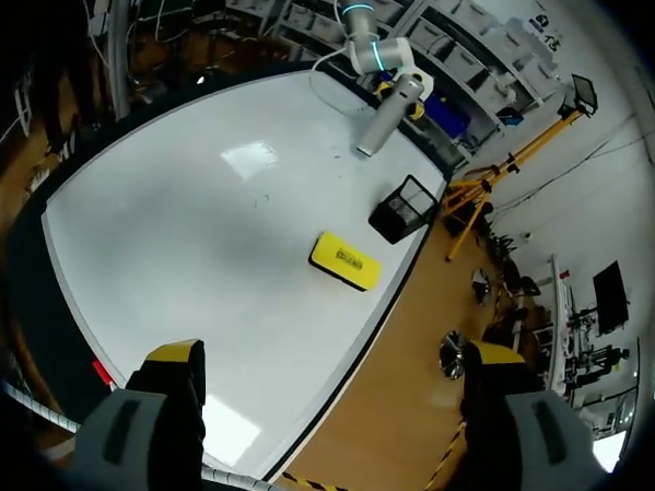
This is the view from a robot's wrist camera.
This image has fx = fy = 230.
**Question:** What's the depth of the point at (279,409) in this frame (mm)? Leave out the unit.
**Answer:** 245

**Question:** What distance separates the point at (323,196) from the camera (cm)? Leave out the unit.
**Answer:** 41.3

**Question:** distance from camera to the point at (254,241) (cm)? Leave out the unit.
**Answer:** 32.8

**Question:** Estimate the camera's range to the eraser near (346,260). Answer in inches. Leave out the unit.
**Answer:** 13.7

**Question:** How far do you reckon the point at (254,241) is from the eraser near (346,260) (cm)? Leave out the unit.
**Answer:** 14.1

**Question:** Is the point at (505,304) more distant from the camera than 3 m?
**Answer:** No

